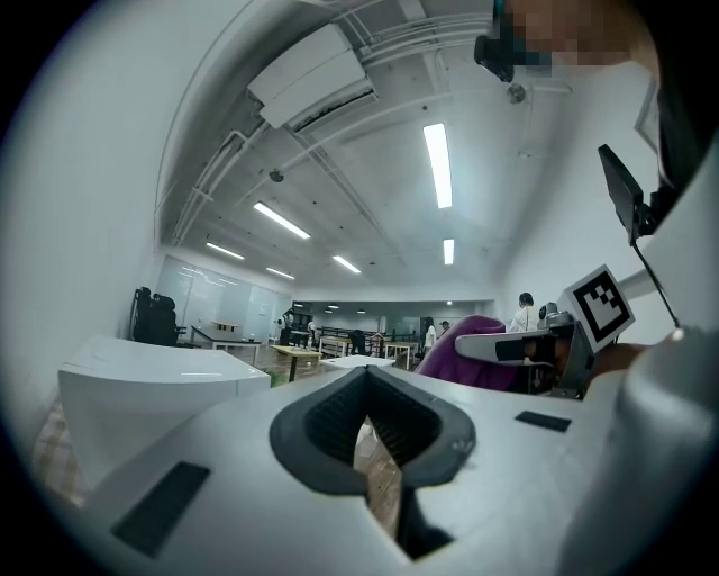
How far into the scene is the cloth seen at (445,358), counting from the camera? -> 17 centimeters
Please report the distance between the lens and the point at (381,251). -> 486 centimeters
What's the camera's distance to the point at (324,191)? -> 297 centimeters
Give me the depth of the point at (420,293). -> 510 centimeters
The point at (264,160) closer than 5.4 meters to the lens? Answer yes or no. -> yes
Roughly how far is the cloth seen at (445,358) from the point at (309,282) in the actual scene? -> 620 centimeters
